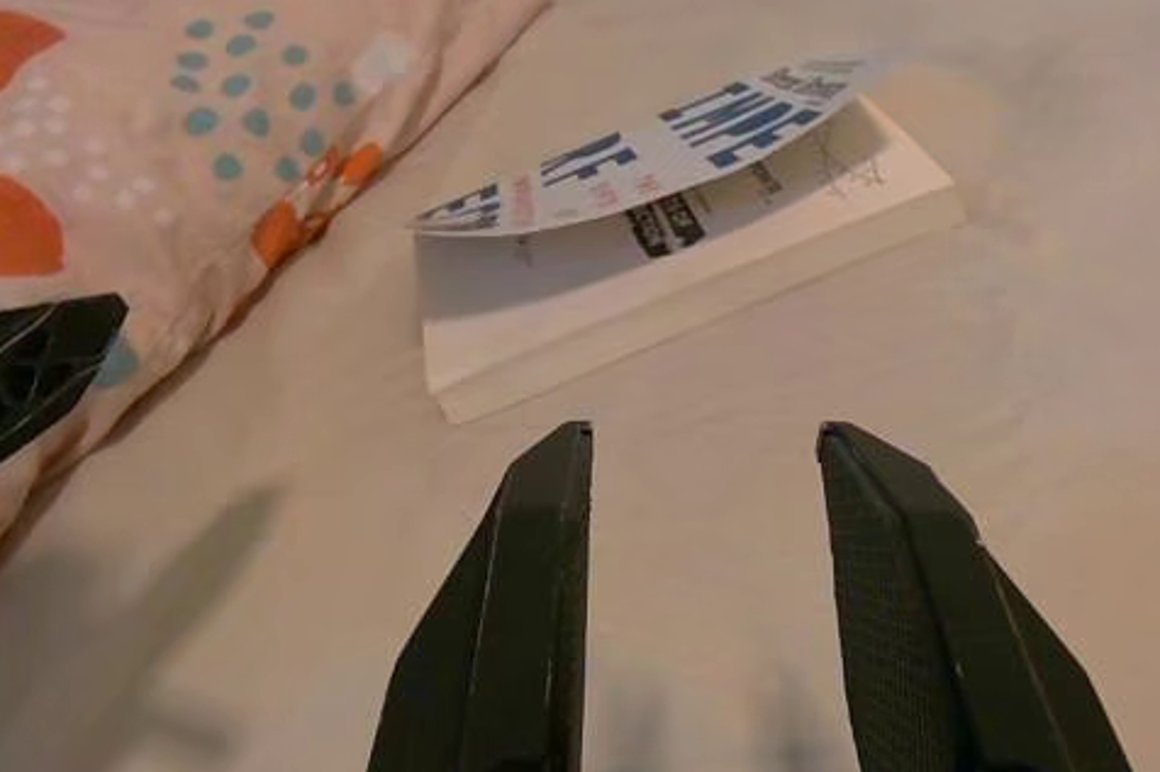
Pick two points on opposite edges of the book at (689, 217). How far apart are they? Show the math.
True span ≈ 19.2 cm
Edges: (424, 325), (903, 131)
Apparent span = √((903 − 424)² + (325 − 131)²) = 517 px
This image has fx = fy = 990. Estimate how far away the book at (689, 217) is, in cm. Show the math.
Distance from the camera = focal length × true span / apparent span = 990 × 19.2 / 517 = 36.8 cm
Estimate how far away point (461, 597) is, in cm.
8.2
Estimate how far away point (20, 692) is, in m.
0.31
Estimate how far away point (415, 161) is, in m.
0.51
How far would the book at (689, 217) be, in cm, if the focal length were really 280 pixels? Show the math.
Distance from the camera = focal length × true span / apparent span = 280 × 19.2 / 517 = 10.4 cm
